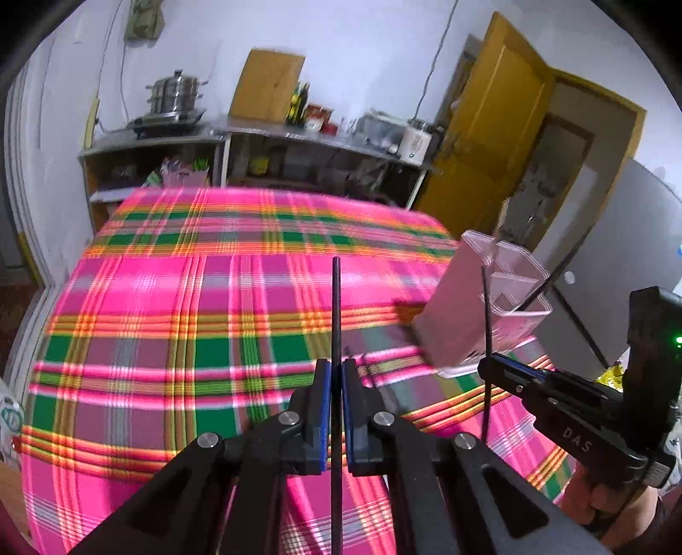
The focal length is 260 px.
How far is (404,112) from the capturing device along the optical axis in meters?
1.374

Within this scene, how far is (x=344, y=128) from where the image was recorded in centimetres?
133.5

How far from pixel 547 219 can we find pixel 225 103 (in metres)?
3.249

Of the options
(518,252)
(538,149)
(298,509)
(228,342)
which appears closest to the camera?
(298,509)

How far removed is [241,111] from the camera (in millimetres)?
1105

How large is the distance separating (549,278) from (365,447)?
28.0 cm

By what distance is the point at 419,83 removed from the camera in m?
1.222

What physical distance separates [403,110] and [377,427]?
1.863 metres

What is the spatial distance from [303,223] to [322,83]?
1.304m

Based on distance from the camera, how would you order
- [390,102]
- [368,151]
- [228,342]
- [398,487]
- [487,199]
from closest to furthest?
[398,487] → [228,342] → [368,151] → [390,102] → [487,199]

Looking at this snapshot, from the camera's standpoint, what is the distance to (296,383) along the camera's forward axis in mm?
235

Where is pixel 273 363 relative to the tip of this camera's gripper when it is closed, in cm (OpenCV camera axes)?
(-6.2, 2.8, 11.3)

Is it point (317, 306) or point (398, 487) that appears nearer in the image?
point (398, 487)

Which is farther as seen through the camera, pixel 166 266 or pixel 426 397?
pixel 166 266

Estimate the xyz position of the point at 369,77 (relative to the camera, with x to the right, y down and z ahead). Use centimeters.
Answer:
(19.1, -133.2, 115.7)

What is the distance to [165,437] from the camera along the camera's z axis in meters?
0.158

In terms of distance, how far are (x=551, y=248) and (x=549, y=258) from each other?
0.124 m

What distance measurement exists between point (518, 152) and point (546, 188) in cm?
232.0

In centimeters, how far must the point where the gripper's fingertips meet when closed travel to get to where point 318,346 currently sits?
14.5

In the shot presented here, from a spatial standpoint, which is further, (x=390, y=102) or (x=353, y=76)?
(x=390, y=102)

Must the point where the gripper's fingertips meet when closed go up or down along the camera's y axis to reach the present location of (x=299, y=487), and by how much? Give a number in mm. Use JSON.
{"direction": "down", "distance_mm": 115}

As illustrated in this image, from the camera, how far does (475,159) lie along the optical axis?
135.3 cm

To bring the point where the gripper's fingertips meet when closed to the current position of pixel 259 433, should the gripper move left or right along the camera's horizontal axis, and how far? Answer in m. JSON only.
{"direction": "left", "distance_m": 0.024}

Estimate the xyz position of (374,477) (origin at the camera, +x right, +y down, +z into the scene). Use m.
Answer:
(0.031, 0.154, 0.186)

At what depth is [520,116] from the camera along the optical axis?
113.1cm

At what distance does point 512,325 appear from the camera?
24.6 cm

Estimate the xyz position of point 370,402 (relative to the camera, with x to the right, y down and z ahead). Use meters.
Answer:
(0.011, 0.037, 0.088)
